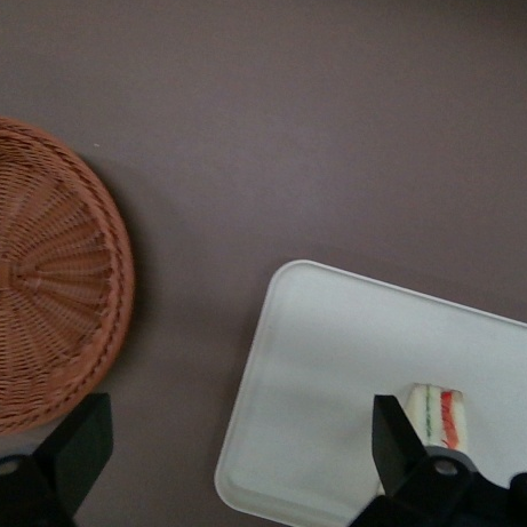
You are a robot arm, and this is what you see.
Where in the image can you see a sandwich?
(442, 414)

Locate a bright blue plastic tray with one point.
I can't answer that: there isn't a bright blue plastic tray in the photo.

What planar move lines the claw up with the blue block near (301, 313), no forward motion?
I can't answer that: there isn't a blue block in the photo.

